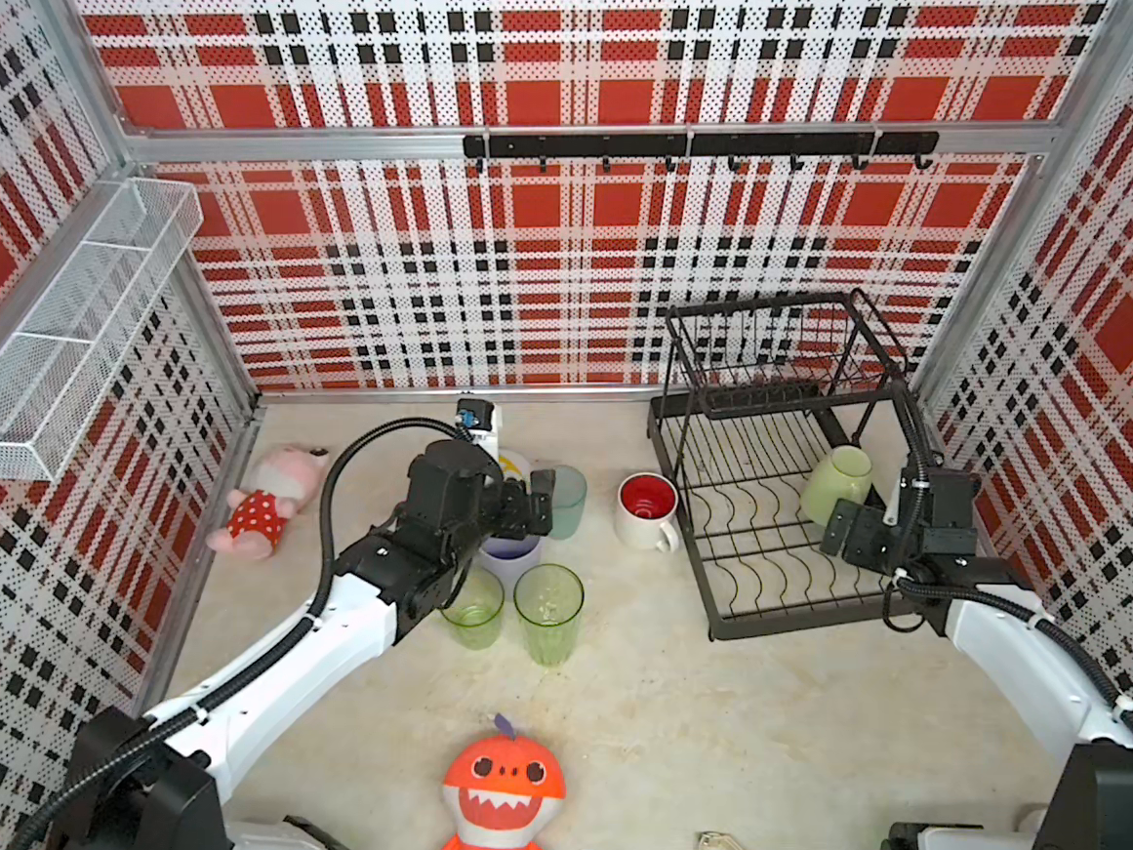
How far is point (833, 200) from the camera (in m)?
1.01
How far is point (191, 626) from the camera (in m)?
0.97
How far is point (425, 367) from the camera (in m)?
1.27
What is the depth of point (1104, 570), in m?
0.87
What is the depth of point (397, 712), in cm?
89.0
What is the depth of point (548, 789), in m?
0.76
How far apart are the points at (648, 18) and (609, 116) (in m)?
0.12
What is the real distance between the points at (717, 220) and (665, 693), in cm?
66.5
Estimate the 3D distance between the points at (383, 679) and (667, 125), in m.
0.80
